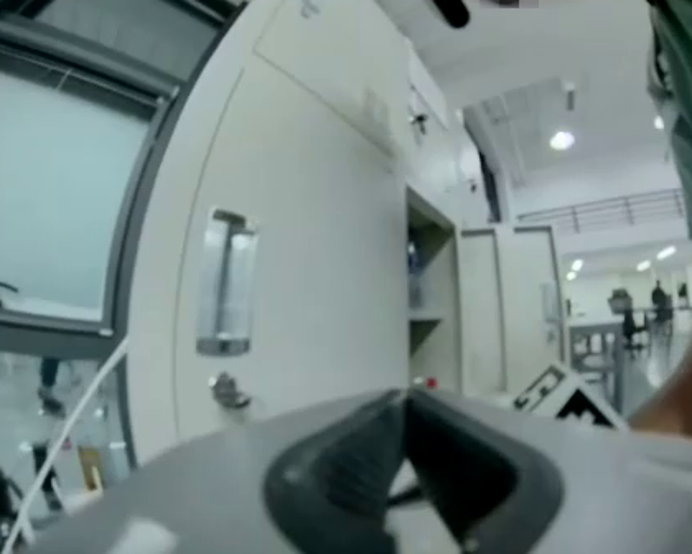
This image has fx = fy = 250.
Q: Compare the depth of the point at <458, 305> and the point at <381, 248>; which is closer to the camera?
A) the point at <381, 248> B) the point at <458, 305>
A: A)
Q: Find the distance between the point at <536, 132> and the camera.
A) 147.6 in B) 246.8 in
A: A)
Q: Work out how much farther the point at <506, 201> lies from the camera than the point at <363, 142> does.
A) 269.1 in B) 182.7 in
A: B)
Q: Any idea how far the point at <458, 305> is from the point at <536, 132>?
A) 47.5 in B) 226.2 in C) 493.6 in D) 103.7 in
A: B)
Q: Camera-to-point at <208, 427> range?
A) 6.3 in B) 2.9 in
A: A)
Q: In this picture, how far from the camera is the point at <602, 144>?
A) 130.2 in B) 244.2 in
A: A)
